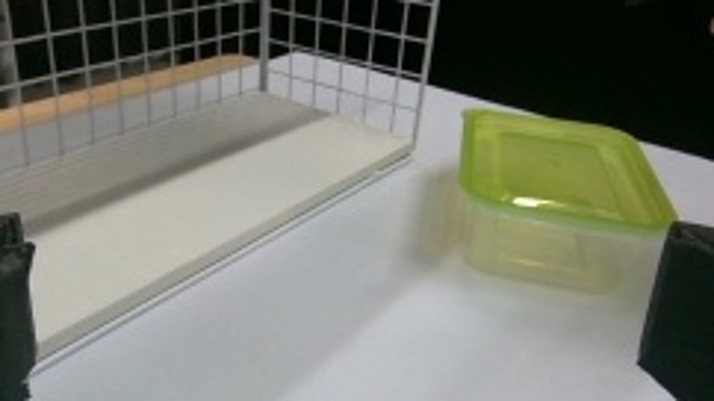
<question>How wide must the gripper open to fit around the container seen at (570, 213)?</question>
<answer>0.104m.</answer>
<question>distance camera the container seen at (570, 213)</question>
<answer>0.319m.</answer>
